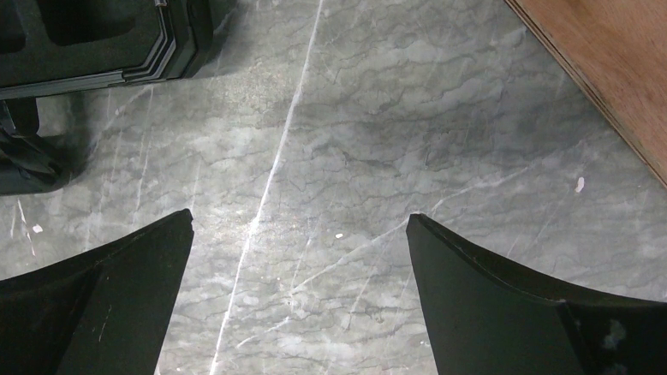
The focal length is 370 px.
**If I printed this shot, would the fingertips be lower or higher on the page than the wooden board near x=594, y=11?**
Lower

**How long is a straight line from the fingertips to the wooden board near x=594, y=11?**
Roughly 0.156 m

